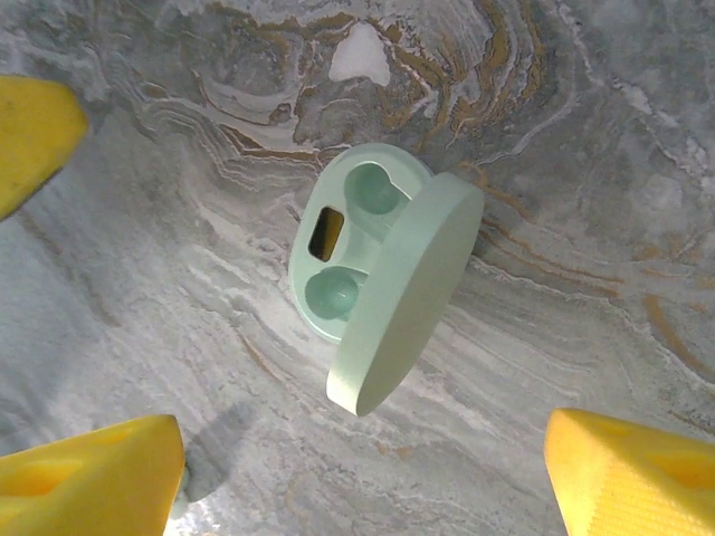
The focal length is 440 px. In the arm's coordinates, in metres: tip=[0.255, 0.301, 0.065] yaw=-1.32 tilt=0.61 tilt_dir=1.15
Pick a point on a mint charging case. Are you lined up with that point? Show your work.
Mint charging case: at (404, 293)
Spot straight below the gripper: (397, 404)
Gap right in the picture ≈ 0.012 m
Gap up in the picture ≈ 0.032 m
Picture right, in the arm's axes = (cos(yaw), sin(yaw)) = (cos(-1.32), sin(-1.32)) = (0.248, -0.969)
Picture up, in the arm's axes = (-sin(yaw), cos(yaw)) = (0.969, 0.248)
Move = gap right · picture right + gap up · picture up = 0.012 · (0.248, -0.969) + 0.032 · (0.969, 0.248) = (0.034, -0.004) m
Target = tip + move = (0.255, 0.301) + (0.034, -0.004) = (0.289, 0.297) m
Length of the move = √(0.034² + (-0.004)²) = 0.034 m
Lined up (within 0.02 m)? 0.034 ≥ 0.02, so no
